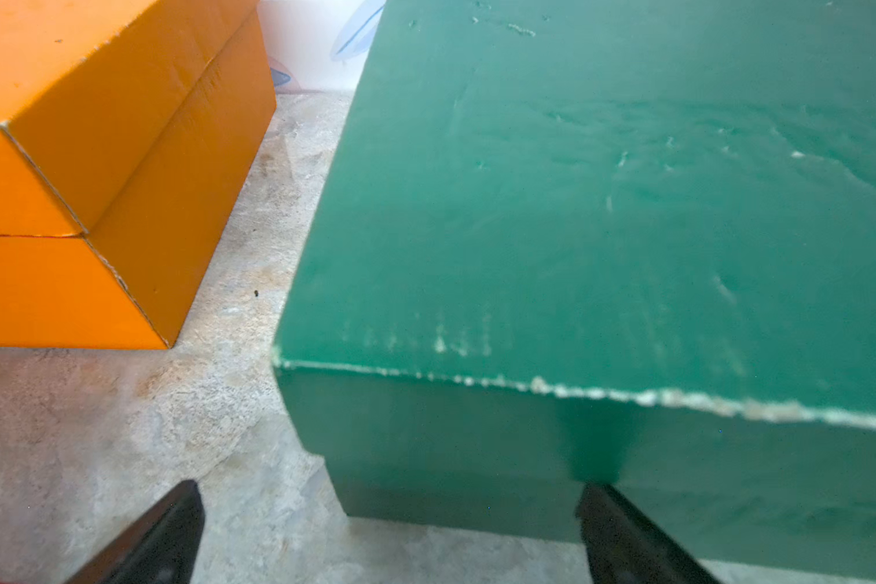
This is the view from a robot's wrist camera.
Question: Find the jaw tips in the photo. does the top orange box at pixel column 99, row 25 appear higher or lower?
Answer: higher

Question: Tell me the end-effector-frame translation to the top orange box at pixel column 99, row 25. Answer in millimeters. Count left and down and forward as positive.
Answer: +124, -104, +121

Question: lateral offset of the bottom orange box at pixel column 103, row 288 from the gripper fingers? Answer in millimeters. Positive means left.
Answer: +125

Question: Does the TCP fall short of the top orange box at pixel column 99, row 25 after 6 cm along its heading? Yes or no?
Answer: yes

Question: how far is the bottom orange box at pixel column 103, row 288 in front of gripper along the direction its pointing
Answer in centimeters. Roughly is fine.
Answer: 8

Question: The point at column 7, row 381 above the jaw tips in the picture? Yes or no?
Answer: yes

